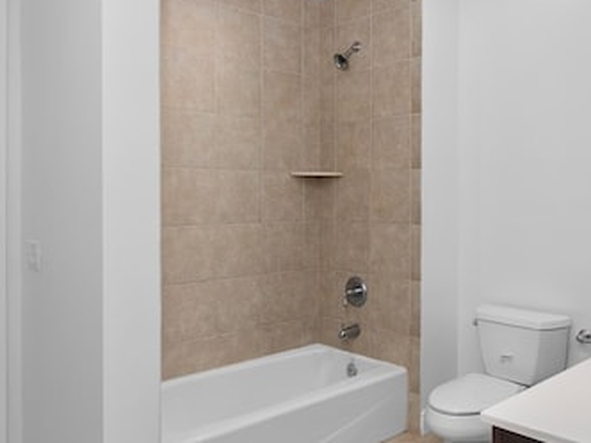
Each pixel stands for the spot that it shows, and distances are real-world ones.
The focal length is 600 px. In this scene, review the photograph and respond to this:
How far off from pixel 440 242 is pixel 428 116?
659 mm

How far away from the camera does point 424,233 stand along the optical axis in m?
2.99

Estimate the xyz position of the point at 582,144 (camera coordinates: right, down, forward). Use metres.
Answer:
(1.33, -0.35, 2.60)

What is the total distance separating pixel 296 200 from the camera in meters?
3.57

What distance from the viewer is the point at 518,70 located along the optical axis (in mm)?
2840

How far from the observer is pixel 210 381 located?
3208 millimetres

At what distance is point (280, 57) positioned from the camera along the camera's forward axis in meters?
3.46

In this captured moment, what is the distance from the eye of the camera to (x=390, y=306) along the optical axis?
125 inches

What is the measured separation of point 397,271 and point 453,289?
1.06 ft

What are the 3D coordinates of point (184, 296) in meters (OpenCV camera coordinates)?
(-0.54, 0.37, 3.16)

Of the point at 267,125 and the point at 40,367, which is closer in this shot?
the point at 40,367

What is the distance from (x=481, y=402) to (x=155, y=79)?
1.82m

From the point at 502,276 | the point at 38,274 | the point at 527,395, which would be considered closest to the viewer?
the point at 527,395

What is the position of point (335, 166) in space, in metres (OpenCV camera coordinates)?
(0.25, -0.33, 3.49)

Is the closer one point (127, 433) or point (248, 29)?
point (127, 433)

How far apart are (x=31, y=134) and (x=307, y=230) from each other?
1635 mm

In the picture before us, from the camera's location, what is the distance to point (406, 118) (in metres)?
3.03

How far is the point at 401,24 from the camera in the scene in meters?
3.04

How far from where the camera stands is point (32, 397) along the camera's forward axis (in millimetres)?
2550

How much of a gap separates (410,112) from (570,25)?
0.87 metres

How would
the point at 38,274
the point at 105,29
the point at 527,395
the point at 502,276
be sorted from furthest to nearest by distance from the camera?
the point at 502,276 → the point at 38,274 → the point at 105,29 → the point at 527,395

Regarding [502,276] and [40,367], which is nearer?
[40,367]

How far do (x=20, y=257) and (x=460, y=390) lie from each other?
75.5 inches
